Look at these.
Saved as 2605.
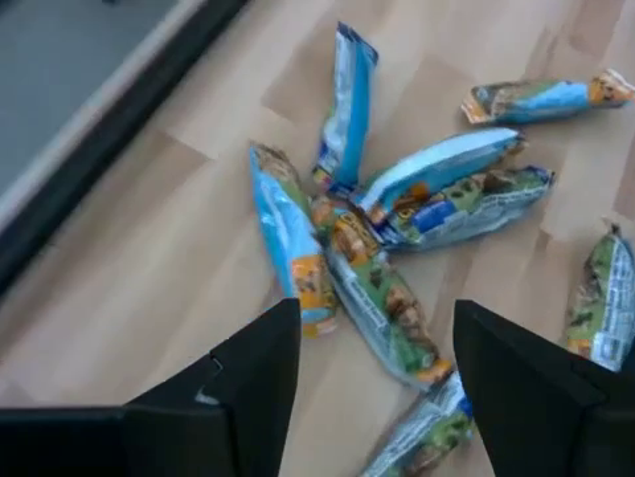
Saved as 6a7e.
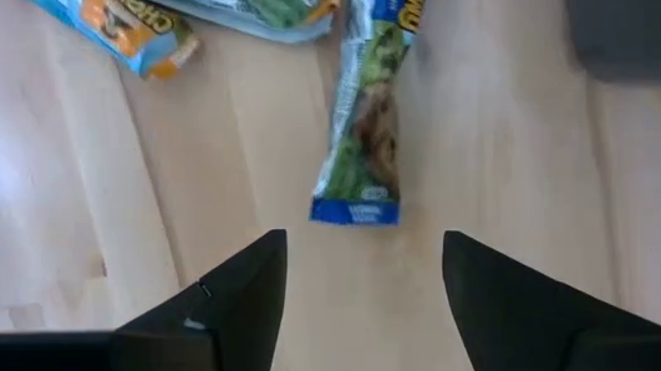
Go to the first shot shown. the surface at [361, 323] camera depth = 25 cm
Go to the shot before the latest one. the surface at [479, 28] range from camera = 35 cm
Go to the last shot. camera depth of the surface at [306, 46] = 18 cm
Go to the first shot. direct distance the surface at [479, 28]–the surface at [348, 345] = 28 cm
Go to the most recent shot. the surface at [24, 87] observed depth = 20 cm
